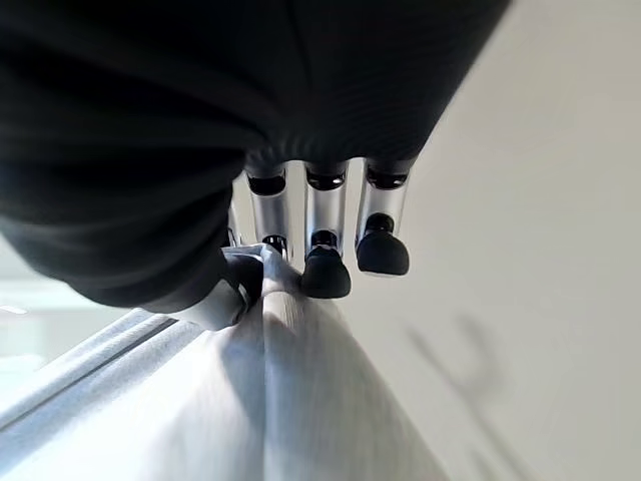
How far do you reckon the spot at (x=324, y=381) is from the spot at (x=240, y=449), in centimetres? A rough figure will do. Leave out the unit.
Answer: 3
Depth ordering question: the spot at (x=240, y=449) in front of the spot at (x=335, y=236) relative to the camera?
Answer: yes
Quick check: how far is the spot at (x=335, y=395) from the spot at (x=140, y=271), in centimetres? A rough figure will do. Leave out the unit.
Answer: 6
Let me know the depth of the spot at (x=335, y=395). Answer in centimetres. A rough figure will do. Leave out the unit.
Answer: 9
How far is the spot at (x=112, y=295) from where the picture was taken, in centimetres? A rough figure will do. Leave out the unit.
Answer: 8
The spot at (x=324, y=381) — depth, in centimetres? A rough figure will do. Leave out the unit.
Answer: 9
